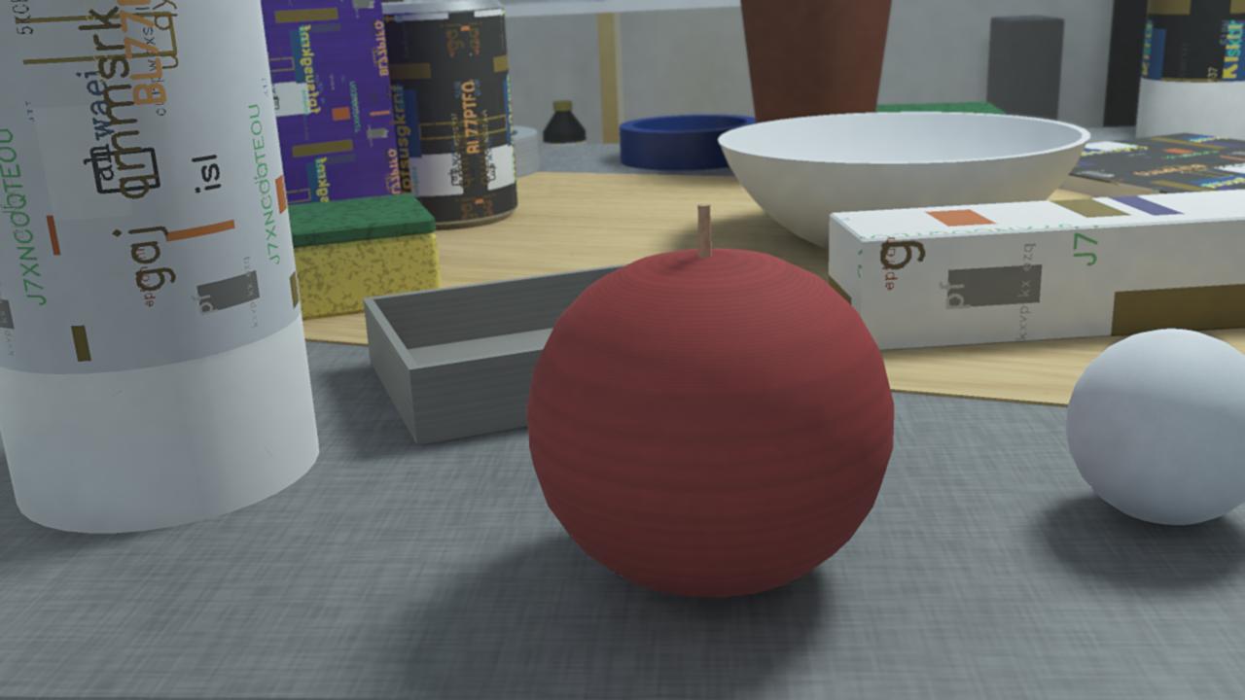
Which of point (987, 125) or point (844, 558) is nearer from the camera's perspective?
point (844, 558)

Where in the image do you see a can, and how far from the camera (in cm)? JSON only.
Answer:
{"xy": [452, 109], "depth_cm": 56.7}

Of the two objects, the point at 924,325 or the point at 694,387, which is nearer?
the point at 694,387

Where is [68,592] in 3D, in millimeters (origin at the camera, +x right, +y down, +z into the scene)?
(-119, 52, 250)

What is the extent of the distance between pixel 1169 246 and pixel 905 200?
10.5 centimetres

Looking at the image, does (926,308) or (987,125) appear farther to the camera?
(987,125)

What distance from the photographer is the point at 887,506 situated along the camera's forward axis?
0.894 feet

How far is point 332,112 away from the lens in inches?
19.78

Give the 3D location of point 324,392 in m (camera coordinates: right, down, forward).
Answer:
(-0.093, 0.013, 0.365)

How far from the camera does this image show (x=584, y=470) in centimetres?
21.1

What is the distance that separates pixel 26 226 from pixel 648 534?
0.15 m

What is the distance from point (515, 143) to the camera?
2.371 feet

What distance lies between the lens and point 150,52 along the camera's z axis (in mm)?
250

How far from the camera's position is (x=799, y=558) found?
21.5 cm

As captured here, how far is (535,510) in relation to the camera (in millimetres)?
278

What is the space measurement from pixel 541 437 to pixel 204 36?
0.12m

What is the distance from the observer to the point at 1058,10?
9.794 feet

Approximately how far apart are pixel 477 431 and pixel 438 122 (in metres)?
0.28
